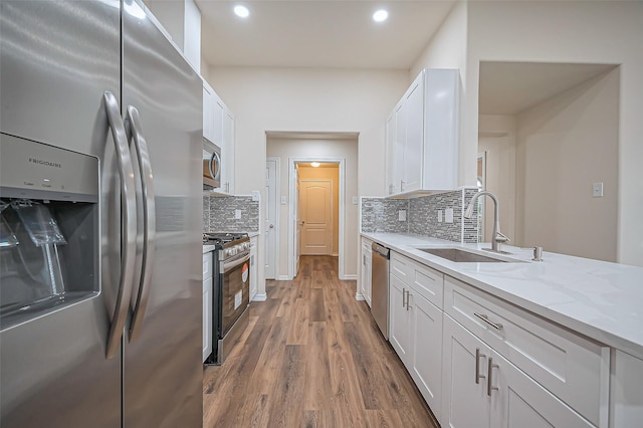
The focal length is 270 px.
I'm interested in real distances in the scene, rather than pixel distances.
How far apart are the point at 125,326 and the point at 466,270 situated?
1.25 m

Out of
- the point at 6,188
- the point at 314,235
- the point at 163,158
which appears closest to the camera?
the point at 6,188

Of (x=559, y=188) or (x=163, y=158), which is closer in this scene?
(x=163, y=158)

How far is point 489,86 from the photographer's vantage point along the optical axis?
2.81 meters

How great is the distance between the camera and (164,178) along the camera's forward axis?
897 millimetres

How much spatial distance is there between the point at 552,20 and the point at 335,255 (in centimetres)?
617

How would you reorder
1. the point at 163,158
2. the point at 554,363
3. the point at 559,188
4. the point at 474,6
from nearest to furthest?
the point at 554,363, the point at 163,158, the point at 474,6, the point at 559,188

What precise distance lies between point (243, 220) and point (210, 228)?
455 millimetres

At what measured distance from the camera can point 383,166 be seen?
3629 mm

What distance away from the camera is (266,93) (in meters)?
3.54

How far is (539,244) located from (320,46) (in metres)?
3.51

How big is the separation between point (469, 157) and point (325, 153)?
287cm

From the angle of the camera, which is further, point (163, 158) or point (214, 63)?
point (214, 63)

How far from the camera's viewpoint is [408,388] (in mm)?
1789

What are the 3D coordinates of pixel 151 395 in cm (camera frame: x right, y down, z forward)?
(-52, 56, 82)

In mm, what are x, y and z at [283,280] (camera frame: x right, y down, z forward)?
(-658, 1167, 4695)

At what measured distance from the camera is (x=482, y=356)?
40.1 inches

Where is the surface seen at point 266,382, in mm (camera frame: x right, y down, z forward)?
(-378, 1163, 1858)

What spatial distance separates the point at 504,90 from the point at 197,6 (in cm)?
321

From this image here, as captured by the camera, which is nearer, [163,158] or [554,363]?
[554,363]

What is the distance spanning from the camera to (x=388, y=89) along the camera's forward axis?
3.58 metres

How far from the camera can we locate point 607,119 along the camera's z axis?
242 centimetres

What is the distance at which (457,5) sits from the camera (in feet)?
7.68
